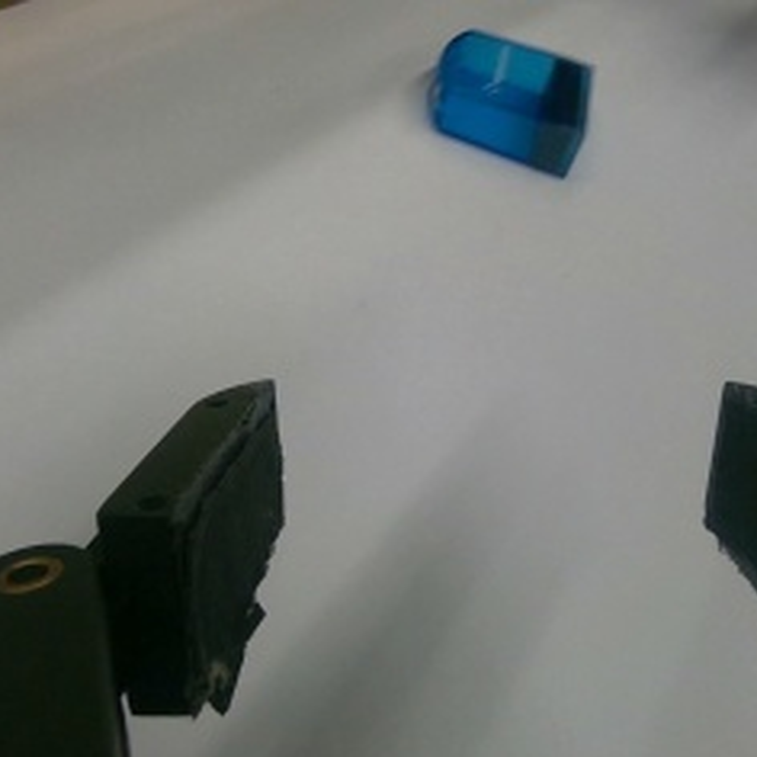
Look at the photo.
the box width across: 59mm
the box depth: 258mm
